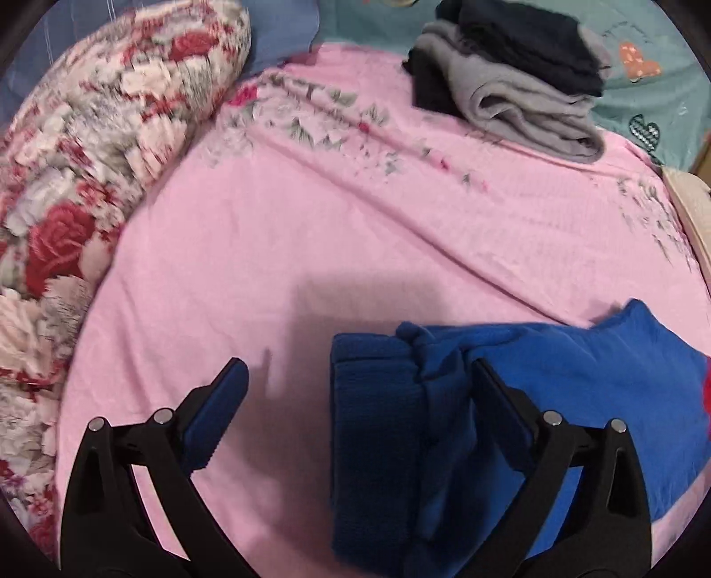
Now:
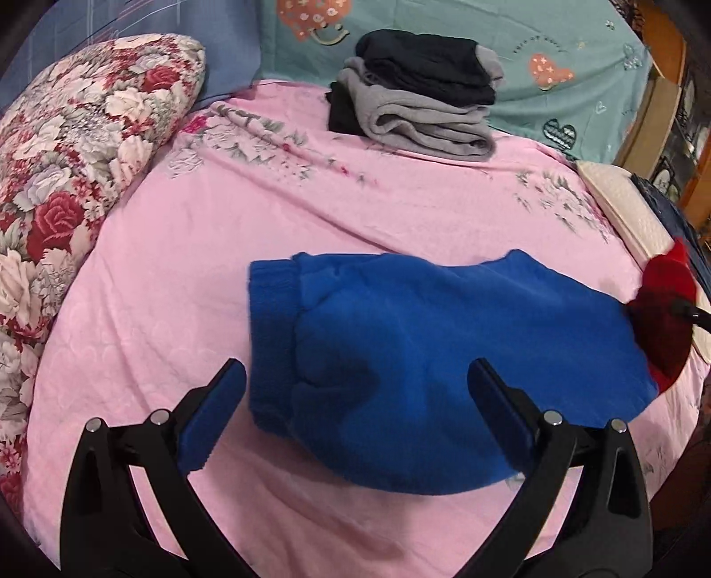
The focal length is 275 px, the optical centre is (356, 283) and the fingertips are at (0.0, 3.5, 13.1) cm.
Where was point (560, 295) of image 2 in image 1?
[668, 365]
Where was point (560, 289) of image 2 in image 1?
[668, 355]
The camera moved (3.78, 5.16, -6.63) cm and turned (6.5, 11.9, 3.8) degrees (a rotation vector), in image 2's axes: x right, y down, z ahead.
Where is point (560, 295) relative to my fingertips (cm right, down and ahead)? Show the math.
Match in image 1: (668, 365)
Lens distortion: too large to triangulate
Depth by eye: about 22.0 cm
Right of the camera: about 20.5 cm
Down from the camera: about 1.2 cm
From the fingertips = (right, down, depth) - fingertips = (20.5, 1.2, 22.0) - (0.0, 3.5, 13.1) = (20.5, -2.3, 8.9) cm
Between the fingers? no
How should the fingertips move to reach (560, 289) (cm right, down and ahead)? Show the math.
Match in image 1: (668, 355)
Lens distortion: too large to triangulate
Depth by eye: about 22.6 cm
Right of the camera: about 21.1 cm
Down from the camera: about 0.6 cm
From the fingertips = (right, down, depth) - fingertips = (21.1, 0.6, 22.6) - (0.0, 3.5, 13.1) = (21.1, -2.9, 9.5) cm
Between the fingers? no
